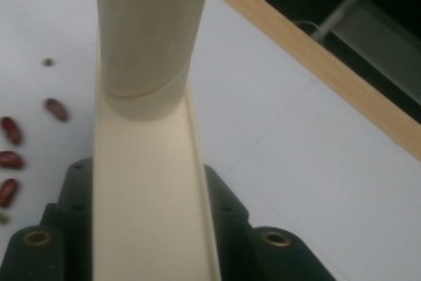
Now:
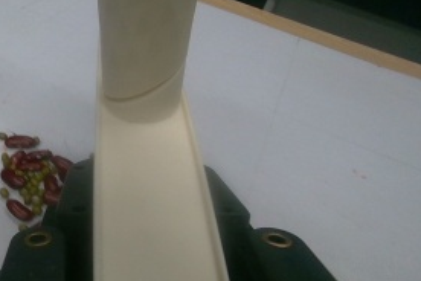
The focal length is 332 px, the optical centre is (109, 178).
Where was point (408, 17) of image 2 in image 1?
out of view
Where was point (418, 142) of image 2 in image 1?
[394, 258]
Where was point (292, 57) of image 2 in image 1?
[293, 99]
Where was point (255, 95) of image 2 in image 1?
[218, 138]
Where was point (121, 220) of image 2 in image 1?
moved
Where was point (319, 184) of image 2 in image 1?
out of view
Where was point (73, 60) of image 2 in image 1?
[8, 28]
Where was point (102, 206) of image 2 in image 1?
moved
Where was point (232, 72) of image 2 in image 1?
[205, 99]
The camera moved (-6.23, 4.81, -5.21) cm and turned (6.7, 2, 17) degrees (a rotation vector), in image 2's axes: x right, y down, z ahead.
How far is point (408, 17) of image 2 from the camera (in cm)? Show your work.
In image 1: out of view, so can't triangulate
Depth ≈ 126.5 cm
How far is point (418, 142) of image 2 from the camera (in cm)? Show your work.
In image 1: (394, 258)
Lens distortion: small
Corrected for the turn = (394, 258) rotated by (-6.7, -2, -17) degrees = (396, 211)
Shift in y = 211 - 142 = 69 px
Pixels from centre = 211 - 178 = 33 px
Depth = (focal length · move down - pixels from centre · move ahead) / shift = (332 · 4.81 - 33 · (-5.21)) / 69 = (1596.92 - (-171.93)) / 69 = 1768.85 / 69 = 25.6 cm
